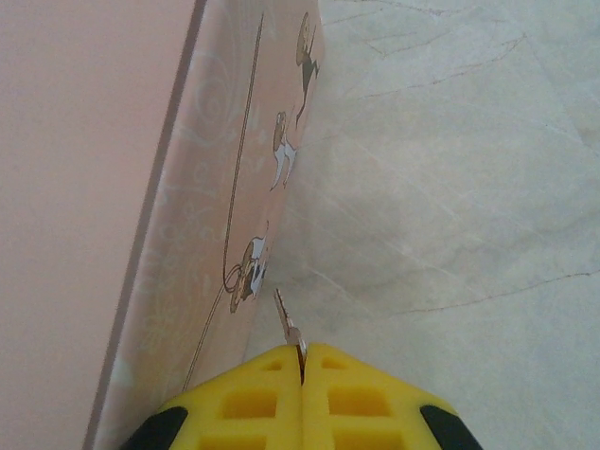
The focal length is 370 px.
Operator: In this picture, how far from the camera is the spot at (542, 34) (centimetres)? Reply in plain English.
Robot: The spot at (542, 34) appears at a camera distance of 12 centimetres.
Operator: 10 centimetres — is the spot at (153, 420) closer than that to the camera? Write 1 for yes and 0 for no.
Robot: 1
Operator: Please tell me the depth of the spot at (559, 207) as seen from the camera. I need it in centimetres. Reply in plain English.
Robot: The range from the camera to the spot at (559, 207) is 12 centimetres.
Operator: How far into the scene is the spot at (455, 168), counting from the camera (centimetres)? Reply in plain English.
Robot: The estimated depth of the spot at (455, 168) from the camera is 13 centimetres.
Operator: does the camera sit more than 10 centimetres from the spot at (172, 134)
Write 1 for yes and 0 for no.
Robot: 0
